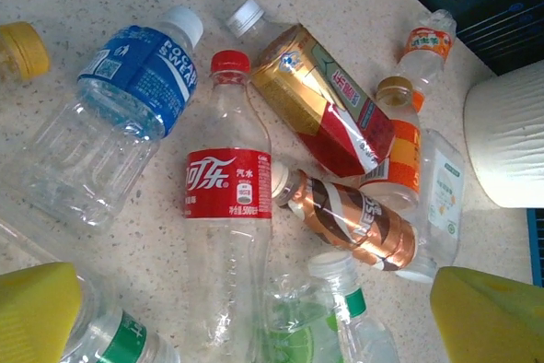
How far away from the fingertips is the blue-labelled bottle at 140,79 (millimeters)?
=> 147
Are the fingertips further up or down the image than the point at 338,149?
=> down
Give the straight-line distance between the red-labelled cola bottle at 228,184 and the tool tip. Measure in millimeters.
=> 139
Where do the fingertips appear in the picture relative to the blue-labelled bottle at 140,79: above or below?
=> below
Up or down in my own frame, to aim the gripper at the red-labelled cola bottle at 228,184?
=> down
